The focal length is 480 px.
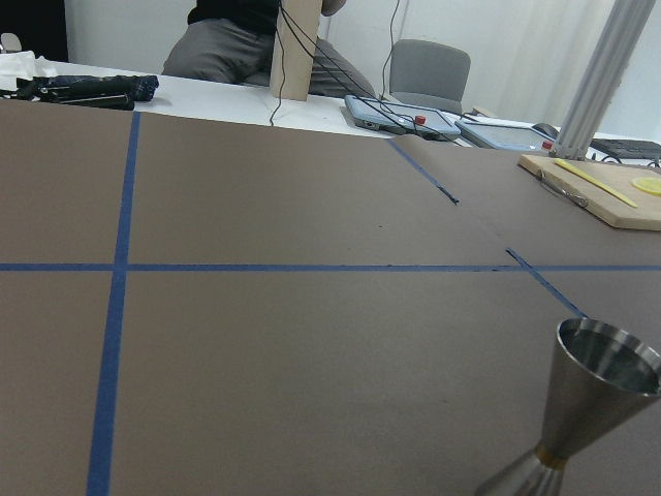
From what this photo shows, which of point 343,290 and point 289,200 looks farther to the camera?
point 289,200

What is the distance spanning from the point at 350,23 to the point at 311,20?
1454 mm

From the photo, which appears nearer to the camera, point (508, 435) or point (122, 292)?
point (508, 435)

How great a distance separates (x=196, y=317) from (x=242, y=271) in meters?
0.072

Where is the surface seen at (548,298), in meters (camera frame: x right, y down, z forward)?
(0.214, 0.047, 0.472)

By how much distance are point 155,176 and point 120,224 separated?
115 mm

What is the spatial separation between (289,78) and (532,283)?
3.361ft

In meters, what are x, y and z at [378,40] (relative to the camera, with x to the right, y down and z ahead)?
(0.264, -1.170, 2.677)

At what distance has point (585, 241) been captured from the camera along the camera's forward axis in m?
0.615

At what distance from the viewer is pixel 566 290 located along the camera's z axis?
494 millimetres

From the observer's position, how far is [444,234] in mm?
553

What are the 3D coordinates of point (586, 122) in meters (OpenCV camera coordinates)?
(0.478, -0.241, 0.899)

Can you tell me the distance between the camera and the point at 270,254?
0.440 metres

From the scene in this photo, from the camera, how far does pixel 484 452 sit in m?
0.295

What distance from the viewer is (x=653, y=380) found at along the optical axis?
20.1 centimetres

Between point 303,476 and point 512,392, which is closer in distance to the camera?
point 303,476

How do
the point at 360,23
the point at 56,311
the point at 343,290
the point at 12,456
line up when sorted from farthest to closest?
the point at 360,23
the point at 343,290
the point at 56,311
the point at 12,456

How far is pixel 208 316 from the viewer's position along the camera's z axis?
351mm

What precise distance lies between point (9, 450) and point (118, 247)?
19.5cm

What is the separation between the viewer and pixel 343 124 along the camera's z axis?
4.094 feet

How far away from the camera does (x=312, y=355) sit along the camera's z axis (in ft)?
1.109

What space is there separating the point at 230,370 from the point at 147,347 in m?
0.057

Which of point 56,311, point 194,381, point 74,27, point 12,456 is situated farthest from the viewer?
point 74,27
